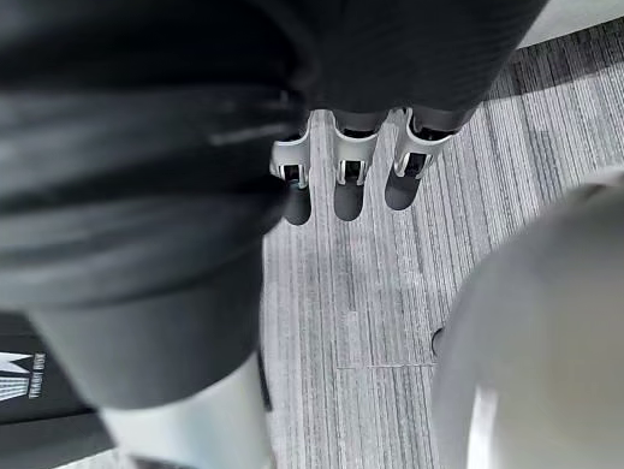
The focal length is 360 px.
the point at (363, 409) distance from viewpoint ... 564 mm
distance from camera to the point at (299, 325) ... 642 mm
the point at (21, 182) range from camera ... 43 mm
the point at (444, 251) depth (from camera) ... 563 mm
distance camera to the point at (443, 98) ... 85 mm
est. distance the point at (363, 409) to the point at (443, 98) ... 571 mm
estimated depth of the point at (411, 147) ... 142 mm
